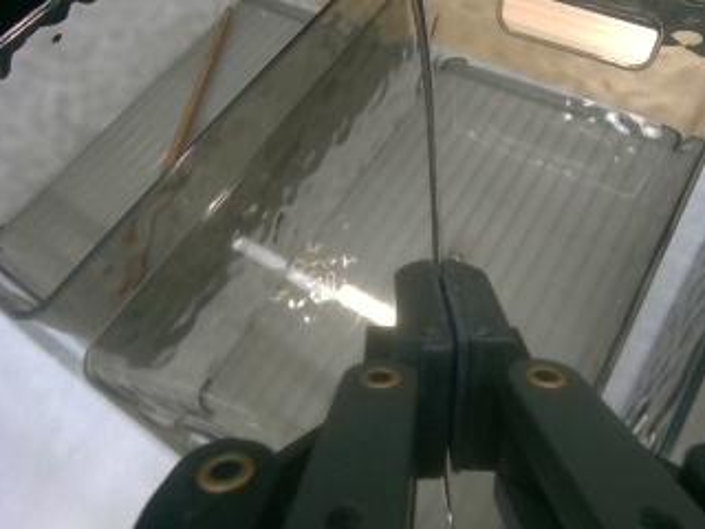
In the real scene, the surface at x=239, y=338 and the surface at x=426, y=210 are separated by 11.8 cm, point to point.
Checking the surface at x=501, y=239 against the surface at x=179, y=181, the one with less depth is the surface at x=179, y=181.
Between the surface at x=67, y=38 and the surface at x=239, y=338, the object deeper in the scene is the surface at x=67, y=38.
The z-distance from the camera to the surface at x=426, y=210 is 25.9 cm.
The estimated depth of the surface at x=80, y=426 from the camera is 24.7 cm.
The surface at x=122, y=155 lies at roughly 32.1 cm from the camera.
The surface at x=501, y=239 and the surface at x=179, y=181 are 15.5 cm apart.
